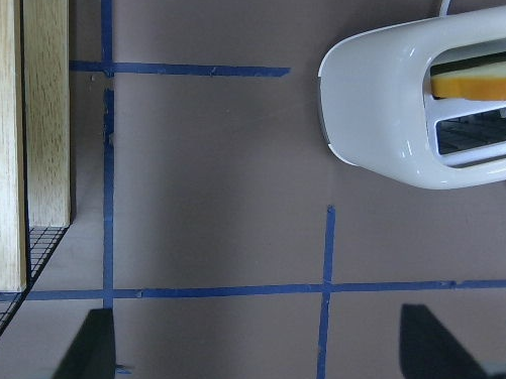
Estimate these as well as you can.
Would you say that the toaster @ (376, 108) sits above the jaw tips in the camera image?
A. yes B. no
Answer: A.
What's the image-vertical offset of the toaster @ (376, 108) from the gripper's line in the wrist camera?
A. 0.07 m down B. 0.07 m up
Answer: B.
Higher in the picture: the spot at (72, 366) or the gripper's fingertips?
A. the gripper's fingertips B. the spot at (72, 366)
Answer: A.
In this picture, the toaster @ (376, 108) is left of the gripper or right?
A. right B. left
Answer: A.
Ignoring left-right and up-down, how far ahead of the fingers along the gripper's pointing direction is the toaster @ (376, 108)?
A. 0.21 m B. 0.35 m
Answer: A.
